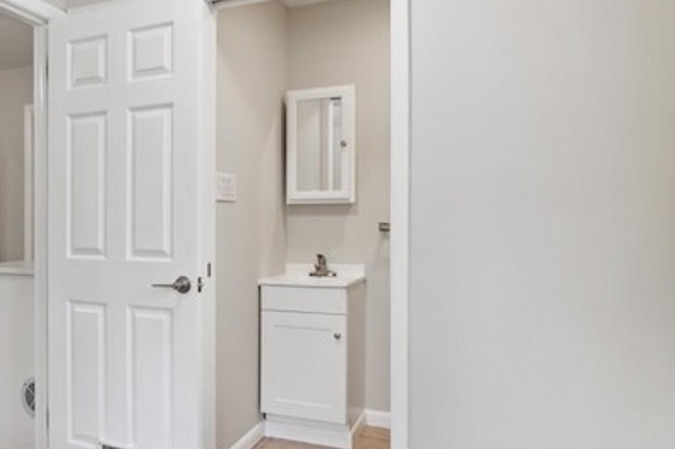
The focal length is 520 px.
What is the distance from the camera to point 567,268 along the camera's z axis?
1.76 m

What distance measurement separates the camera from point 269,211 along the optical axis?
3.01 metres

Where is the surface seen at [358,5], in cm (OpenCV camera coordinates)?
(11, -131, 321)

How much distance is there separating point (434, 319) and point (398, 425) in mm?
393

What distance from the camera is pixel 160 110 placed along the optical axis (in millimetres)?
1999

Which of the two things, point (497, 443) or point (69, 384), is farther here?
point (69, 384)

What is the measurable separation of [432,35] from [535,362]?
3.71 ft

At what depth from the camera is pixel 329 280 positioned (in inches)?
114

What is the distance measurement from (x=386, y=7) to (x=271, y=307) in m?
1.91

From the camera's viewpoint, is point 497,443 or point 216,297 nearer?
point 497,443

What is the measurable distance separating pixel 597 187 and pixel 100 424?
2.04 meters

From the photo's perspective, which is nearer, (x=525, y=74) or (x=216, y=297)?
(x=525, y=74)

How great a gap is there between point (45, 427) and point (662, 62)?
107 inches

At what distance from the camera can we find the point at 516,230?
1790 mm

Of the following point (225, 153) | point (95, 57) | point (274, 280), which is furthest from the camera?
point (274, 280)

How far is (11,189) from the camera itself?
4.21 m

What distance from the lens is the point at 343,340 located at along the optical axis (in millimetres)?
2761

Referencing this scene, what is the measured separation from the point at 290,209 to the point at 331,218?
0.27 m

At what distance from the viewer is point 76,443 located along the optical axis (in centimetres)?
211

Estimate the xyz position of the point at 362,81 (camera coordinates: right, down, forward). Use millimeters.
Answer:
(132, -860, 3212)

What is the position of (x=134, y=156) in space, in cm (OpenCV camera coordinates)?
(-82, -27, 203)

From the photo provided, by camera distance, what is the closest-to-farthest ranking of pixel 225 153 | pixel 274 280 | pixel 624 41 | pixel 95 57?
pixel 624 41, pixel 95 57, pixel 225 153, pixel 274 280

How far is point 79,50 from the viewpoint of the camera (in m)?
2.12
